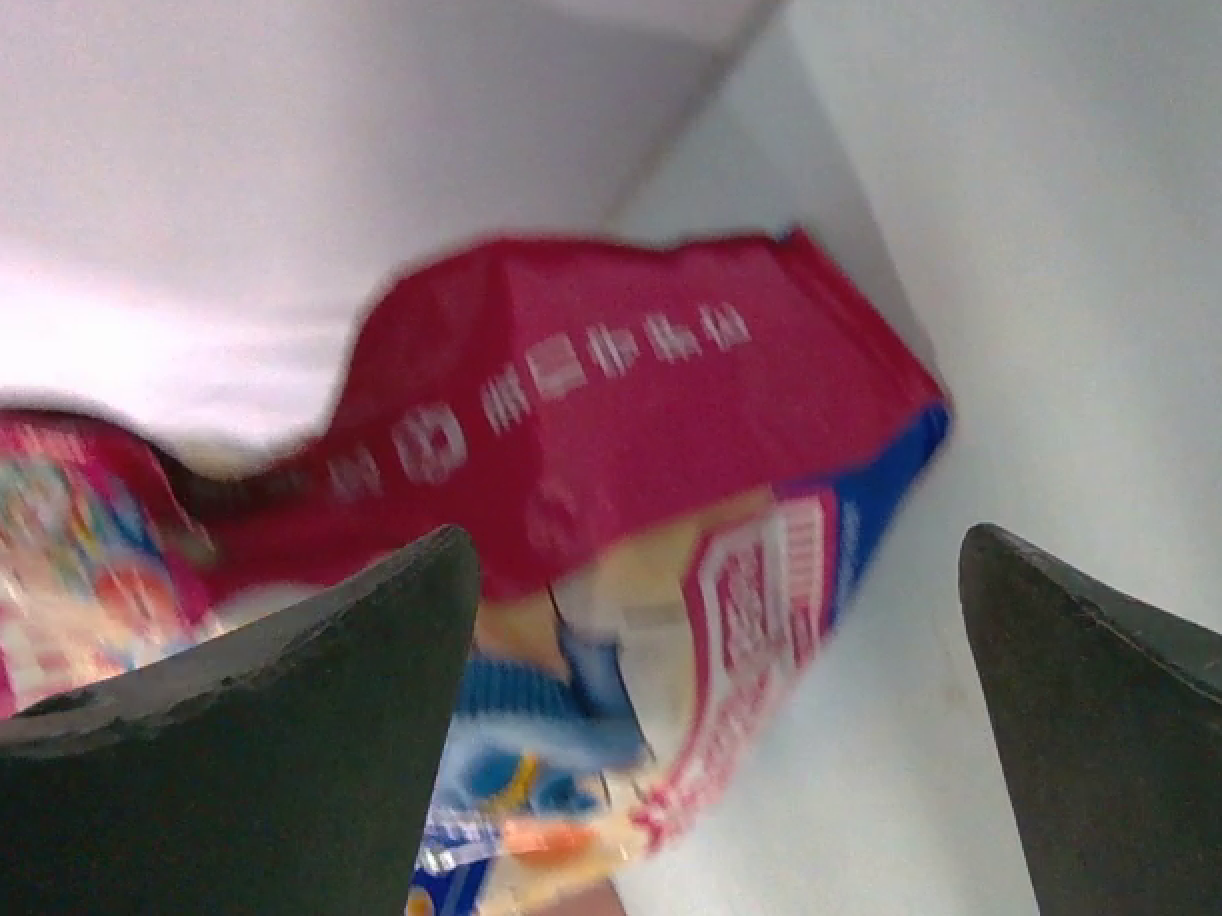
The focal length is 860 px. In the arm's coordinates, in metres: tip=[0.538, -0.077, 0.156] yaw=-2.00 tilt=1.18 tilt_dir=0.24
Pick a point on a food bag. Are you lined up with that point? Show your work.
Food bag: pixel (661, 411)
Where the gripper would land, going straight down: (1171, 477)
Error right in the image ≈ -0.104 m
Error up in the image ≈ 0.017 m
Image right, in the arm's axes = (cos(yaw), sin(yaw)) = (cos(-2.00), sin(-2.00)) = (-0.416, -0.909)
Image up, in the arm's axes = (-sin(yaw), cos(yaw)) = (0.909, -0.416)
Move = error right × image right + error up × image up = -0.104 × (-0.416, -0.909) + 0.017 × (0.909, -0.416) = (0.059, 0.087) m
New position = tip + move = (0.538, -0.077) + (0.059, 0.087) = (0.597, 0.010) m
Distance to move = √(0.059² + 0.087²) = 0.105 m
Lined up (within 0.02 m)? 0.105 ≥ 0.02, so no
